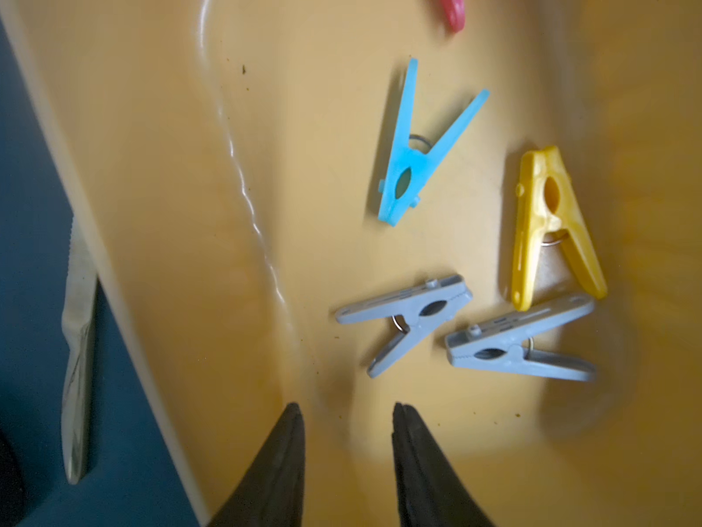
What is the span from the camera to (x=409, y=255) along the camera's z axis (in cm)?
12.5

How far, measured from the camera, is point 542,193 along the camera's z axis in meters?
0.106

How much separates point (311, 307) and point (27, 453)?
8.99 inches

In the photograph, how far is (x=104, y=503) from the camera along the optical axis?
195 millimetres

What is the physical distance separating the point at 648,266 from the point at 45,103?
18.3cm

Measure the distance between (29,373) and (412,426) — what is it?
0.238 m

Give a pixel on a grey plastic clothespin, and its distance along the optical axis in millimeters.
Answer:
(409, 320), 126 millimeters

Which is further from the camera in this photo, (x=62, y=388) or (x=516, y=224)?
(x=62, y=388)

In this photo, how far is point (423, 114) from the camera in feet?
0.372

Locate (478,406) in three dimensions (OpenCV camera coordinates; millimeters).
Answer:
(57, 60, 133)

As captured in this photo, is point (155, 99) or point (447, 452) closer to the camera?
point (155, 99)

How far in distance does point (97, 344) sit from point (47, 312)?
0.111 feet

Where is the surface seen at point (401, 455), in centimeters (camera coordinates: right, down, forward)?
(1.4, 4.9, 8.1)

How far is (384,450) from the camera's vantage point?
0.477 feet

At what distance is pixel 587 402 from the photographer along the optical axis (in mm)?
124

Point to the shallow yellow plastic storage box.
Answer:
(162, 182)

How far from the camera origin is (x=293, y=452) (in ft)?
0.250

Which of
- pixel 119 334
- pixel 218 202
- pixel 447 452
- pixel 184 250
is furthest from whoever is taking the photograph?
pixel 119 334

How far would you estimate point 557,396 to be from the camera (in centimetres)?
12.6
